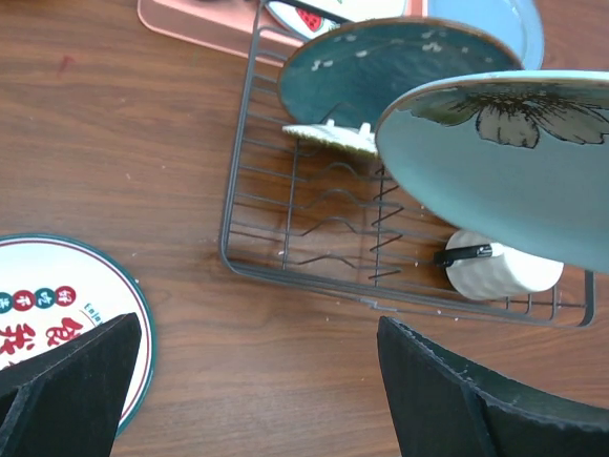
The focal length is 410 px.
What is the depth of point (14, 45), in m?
0.378
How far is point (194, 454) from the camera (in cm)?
38.4
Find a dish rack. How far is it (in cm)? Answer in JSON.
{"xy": [318, 220], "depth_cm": 45.7}
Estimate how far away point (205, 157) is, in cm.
42.5
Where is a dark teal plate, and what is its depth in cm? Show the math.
Location: (343, 78)
Edge pixels: (283, 103), (476, 30)
Size in pixels = sqrt((476 - 283)^2 + (103 - 30)^2) = 206 px
Actual size ≈ 17.5 cm
Distance = focal length * actual size / size in pixels = 410 * 17.5 / 206 = 34.8 cm
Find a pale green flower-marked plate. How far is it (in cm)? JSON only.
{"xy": [502, 151], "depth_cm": 20.6}
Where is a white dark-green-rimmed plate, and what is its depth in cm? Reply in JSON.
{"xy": [19, 294], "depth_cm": 34.8}
